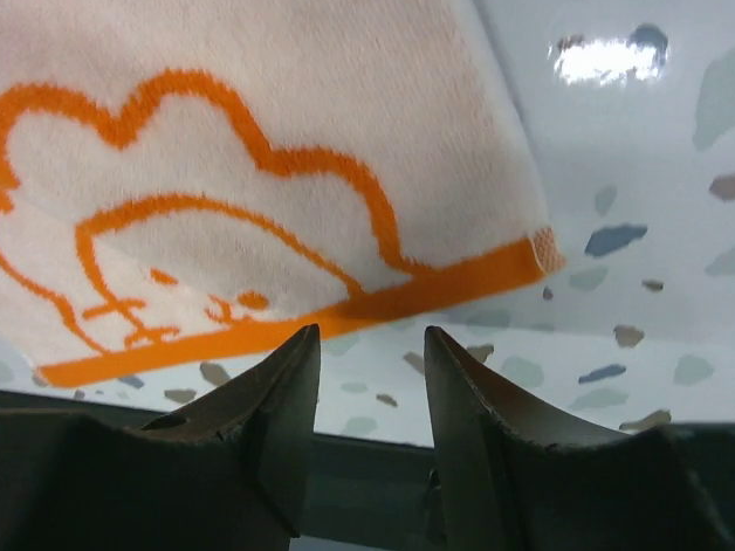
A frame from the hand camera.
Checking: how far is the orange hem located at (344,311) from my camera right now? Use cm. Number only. 16.3
